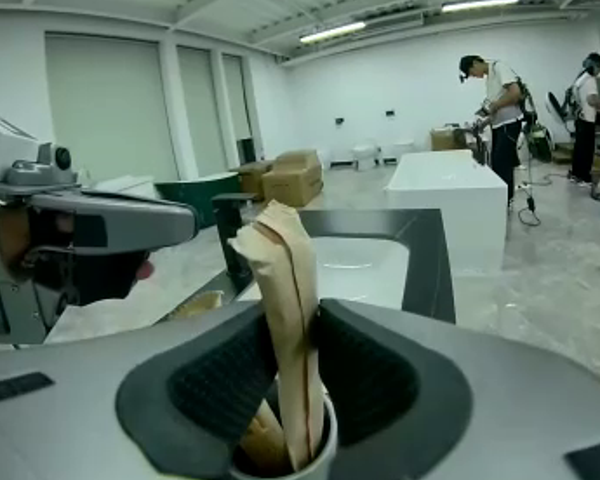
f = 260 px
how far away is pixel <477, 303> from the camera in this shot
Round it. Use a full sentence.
From where the picture was taken, pixel <477, 303> is about 150cm away.
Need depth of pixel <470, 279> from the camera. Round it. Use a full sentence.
Measured from the camera, pixel <470, 279> is 171cm away.
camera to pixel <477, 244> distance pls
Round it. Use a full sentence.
In camera coordinates, pixel <477, 244> has a depth of 164cm.
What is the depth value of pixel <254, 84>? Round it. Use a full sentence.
Pixel <254, 84> appears at a camera distance of 424cm.
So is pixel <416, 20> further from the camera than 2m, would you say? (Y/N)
Y
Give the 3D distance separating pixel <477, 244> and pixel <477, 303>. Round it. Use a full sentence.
Pixel <477, 244> and pixel <477, 303> are 40cm apart.
